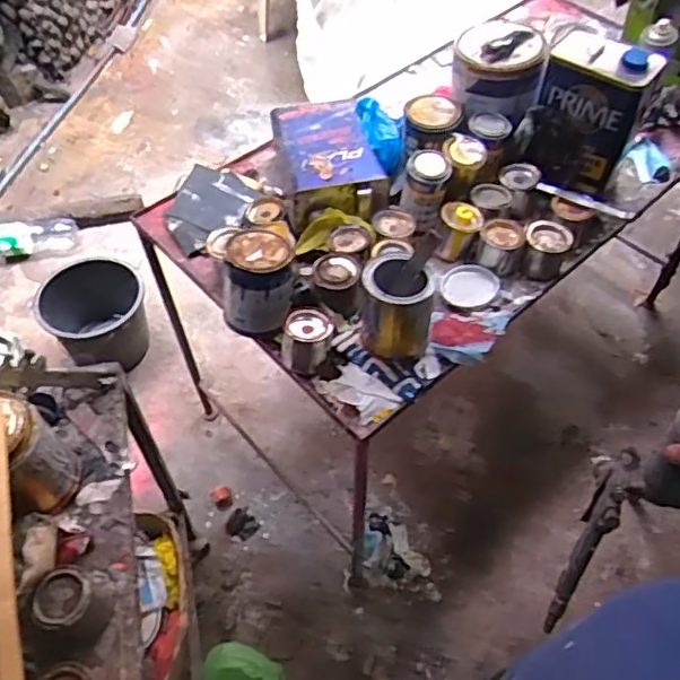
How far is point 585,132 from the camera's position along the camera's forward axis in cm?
114.1

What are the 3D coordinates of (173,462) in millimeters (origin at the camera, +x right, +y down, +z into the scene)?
(-401, 295, 1590)

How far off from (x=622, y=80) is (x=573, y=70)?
0.084 metres

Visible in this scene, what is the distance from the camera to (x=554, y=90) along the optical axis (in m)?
1.133

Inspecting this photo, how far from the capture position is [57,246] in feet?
6.445

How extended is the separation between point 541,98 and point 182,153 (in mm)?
1458

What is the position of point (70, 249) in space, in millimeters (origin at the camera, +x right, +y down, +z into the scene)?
(-810, -273, 1987)

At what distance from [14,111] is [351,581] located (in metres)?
1.898

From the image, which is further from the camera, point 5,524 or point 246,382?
point 246,382

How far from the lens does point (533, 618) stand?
1429 millimetres

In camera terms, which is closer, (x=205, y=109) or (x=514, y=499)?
(x=514, y=499)

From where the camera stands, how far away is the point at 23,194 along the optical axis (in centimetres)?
206.6

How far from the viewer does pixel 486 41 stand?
1.183 meters

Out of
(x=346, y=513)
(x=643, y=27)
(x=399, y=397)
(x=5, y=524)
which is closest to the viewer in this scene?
(x=5, y=524)

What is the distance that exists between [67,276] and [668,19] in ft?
4.793

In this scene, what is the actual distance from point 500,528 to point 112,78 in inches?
80.57

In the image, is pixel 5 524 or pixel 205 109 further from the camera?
pixel 205 109

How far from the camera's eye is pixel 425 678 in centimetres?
136.8

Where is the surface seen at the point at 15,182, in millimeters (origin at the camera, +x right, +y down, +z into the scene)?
(-1029, -499, 2093)

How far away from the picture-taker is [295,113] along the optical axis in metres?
1.183

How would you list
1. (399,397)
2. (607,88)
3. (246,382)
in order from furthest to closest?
(246,382) → (607,88) → (399,397)

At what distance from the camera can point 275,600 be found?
1447mm

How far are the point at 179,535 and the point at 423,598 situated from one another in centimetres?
54.9
